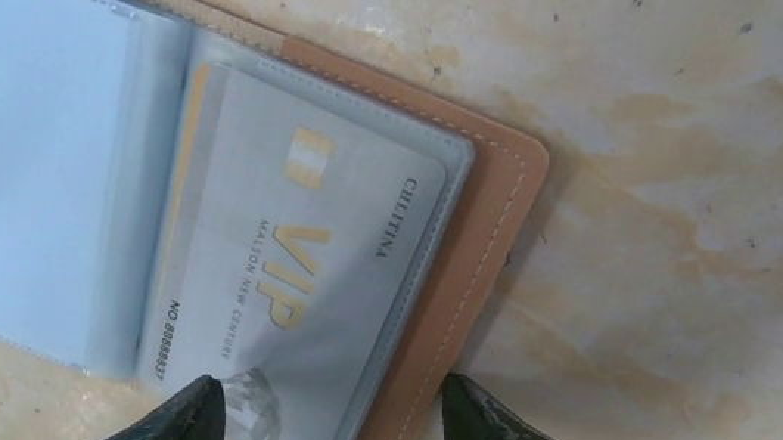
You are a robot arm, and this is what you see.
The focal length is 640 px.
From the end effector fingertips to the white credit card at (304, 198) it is 4 cm.
